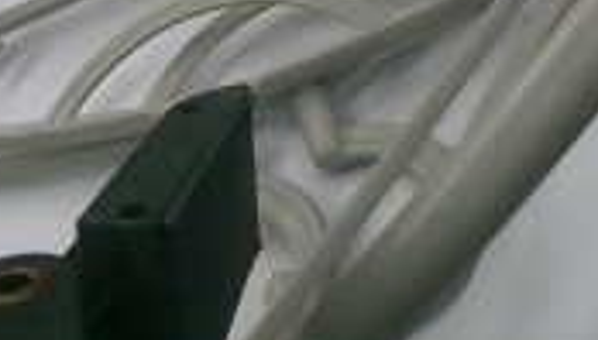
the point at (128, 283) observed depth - 3.0 in
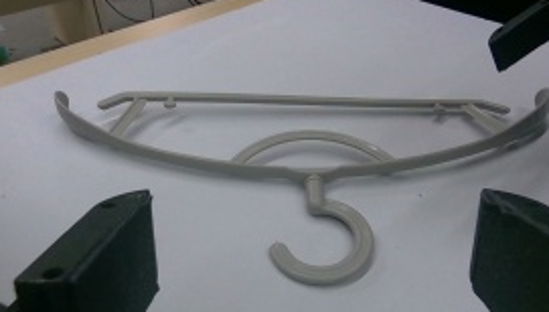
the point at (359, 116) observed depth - 15.3 in
